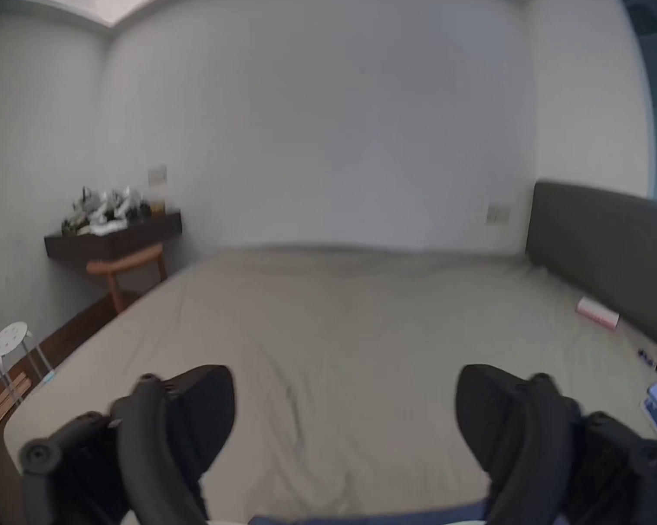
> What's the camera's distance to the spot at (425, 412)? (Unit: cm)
41.4 cm.
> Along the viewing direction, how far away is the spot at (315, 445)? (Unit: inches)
14.2 in.
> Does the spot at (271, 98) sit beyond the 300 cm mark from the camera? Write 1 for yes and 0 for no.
0
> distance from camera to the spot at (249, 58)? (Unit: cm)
105.4 cm.
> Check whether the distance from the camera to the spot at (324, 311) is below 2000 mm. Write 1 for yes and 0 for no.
1
